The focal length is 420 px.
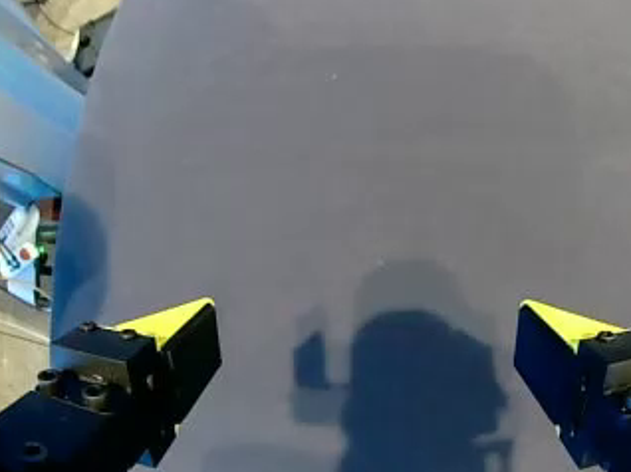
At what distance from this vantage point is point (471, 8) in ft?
0.917

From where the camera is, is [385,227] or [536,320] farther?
[385,227]

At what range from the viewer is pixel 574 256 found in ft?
0.787

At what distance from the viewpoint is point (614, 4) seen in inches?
9.82

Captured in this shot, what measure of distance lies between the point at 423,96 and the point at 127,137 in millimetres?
250

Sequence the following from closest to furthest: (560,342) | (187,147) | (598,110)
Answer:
(560,342) < (598,110) < (187,147)

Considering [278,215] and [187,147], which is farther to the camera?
[187,147]

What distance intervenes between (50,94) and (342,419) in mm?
664

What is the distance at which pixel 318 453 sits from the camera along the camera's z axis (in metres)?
0.262

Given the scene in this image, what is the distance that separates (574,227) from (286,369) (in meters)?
0.216

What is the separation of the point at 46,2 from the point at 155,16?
195.7 centimetres

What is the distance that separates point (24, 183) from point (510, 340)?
2.638ft

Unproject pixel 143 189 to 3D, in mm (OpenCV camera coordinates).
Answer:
(-141, -33, 321)

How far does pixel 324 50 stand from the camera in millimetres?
303

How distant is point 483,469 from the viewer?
0.235m

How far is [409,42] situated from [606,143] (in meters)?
0.170

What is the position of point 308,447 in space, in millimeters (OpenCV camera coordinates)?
(-9, 147, 264)

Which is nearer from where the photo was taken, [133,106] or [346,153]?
[346,153]

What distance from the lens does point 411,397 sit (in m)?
0.254

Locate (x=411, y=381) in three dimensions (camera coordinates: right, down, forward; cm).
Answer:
(5.9, 9.7, 25.5)

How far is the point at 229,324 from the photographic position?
11.34 inches

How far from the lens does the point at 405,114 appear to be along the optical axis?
28.1 cm

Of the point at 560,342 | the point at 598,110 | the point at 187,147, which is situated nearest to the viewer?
the point at 560,342
